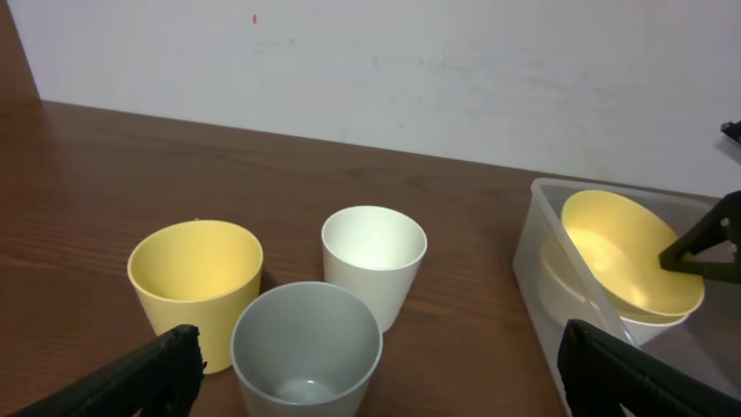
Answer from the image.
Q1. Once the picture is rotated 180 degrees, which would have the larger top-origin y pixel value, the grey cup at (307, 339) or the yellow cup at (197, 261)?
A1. the yellow cup

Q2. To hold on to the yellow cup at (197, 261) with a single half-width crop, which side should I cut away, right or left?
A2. right

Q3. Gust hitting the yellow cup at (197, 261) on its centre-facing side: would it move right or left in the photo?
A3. left

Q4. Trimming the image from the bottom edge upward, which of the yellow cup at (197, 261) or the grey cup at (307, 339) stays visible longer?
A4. the yellow cup

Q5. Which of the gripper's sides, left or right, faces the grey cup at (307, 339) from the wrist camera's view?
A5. left

